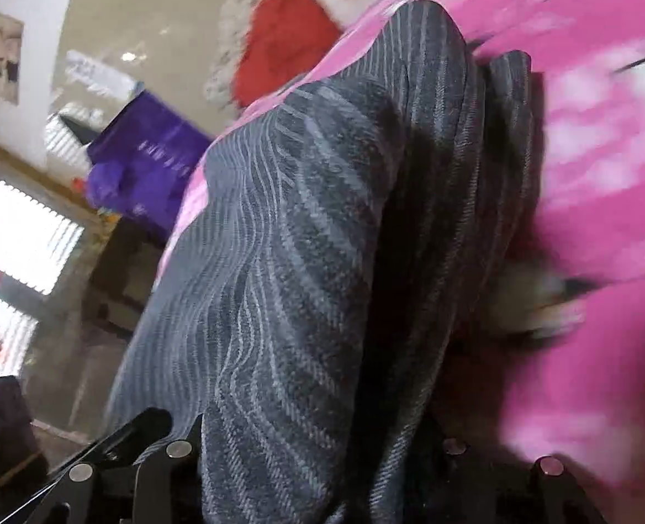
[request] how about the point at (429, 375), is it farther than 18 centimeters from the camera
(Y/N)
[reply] N
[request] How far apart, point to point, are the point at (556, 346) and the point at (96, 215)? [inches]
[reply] approximately 118.7 inches
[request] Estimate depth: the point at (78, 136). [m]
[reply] approximately 1.670 meters
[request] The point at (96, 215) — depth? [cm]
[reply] approximately 235.9 centimeters
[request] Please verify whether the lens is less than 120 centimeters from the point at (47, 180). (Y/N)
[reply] N
